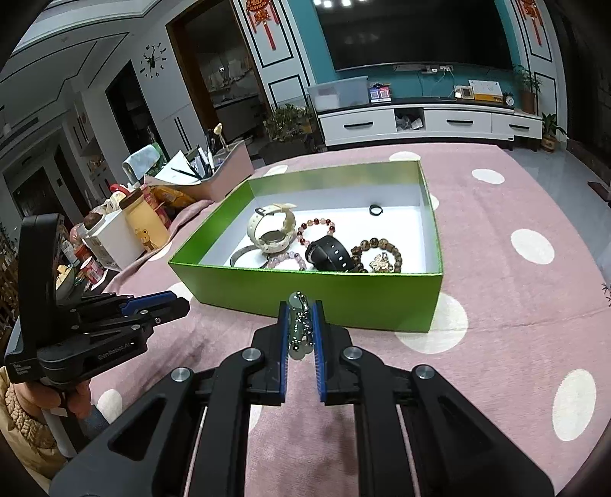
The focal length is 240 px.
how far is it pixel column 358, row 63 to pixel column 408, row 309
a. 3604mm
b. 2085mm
b.
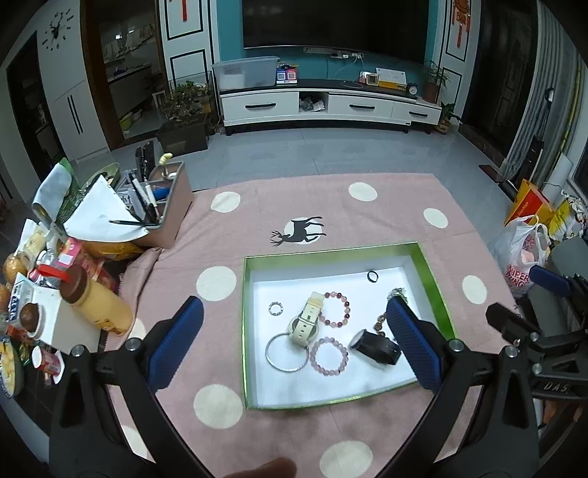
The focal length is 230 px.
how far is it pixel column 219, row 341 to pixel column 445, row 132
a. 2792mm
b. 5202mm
a.
